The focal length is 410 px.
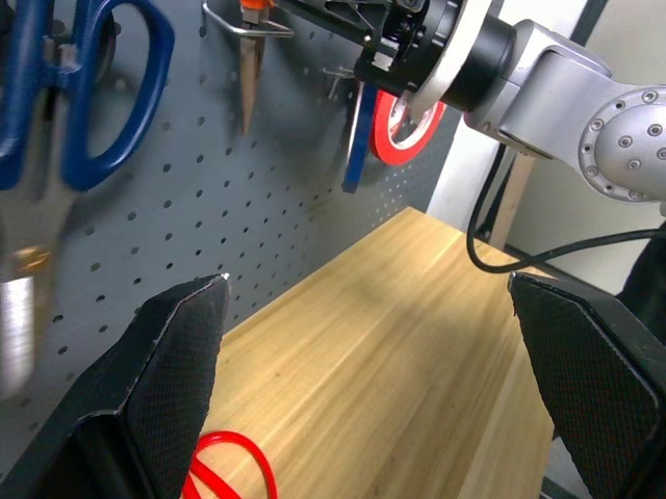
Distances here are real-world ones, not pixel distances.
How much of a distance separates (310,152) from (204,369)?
28.9 cm

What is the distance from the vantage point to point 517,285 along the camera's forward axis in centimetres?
10.2

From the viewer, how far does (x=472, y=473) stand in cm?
31.8

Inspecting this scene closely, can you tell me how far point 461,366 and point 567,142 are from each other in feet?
0.861

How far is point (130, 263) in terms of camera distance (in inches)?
9.88

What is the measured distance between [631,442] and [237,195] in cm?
27.8

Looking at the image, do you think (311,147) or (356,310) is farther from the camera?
(356,310)

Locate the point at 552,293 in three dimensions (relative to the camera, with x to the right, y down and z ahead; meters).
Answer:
(0.046, 0.009, 0.085)

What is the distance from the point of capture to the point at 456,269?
1.758 ft

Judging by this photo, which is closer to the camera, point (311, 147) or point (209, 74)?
point (209, 74)

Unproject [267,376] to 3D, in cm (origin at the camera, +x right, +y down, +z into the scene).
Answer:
(-5.4, 10.7, 34.8)

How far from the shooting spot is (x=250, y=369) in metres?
0.350

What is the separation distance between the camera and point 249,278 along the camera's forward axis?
37.1 cm

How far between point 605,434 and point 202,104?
0.234 metres

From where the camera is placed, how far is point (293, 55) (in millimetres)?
275

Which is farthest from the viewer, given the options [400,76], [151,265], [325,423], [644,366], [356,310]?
[356,310]

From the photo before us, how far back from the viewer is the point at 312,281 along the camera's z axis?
1.504 feet

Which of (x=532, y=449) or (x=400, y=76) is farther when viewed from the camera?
(x=532, y=449)

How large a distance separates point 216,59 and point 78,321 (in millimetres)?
170

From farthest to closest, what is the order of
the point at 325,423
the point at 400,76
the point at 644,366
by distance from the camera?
the point at 325,423 > the point at 400,76 > the point at 644,366

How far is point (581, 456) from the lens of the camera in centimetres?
7.4

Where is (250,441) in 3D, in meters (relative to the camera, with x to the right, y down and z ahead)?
(-0.060, 0.139, 0.297)

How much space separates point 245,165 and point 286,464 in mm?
217
